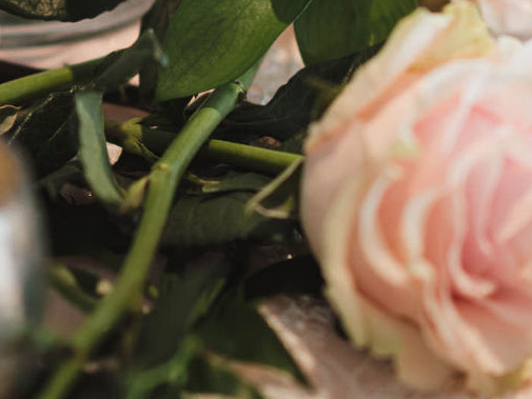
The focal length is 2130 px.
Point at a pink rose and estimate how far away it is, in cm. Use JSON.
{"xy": [459, 196], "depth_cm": 43.3}
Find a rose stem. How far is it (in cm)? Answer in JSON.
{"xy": [138, 248], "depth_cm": 43.5}
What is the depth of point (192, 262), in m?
0.46
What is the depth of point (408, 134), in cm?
42.8
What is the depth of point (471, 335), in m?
0.44
